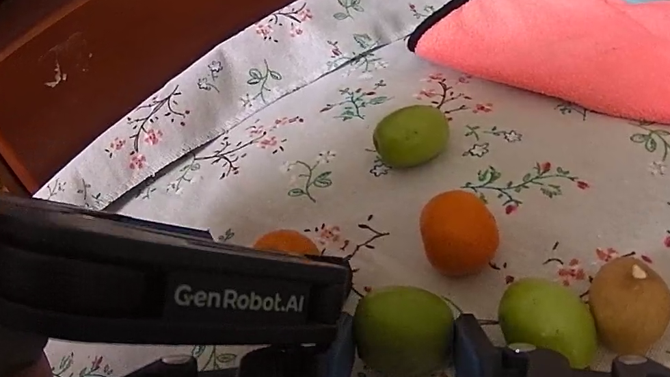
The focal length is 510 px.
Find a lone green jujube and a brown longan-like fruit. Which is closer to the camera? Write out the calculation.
Lone green jujube: pixel (410, 136), depth ≈ 23.2 cm
Brown longan-like fruit: pixel (631, 305), depth ≈ 14.4 cm
Depths: 14.4 < 23.2
Closer to the camera: brown longan-like fruit
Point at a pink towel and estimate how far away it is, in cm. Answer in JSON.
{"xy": [614, 54], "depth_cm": 24.3}
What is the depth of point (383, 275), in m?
0.203
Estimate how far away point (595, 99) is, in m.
0.244
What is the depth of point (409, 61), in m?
0.330
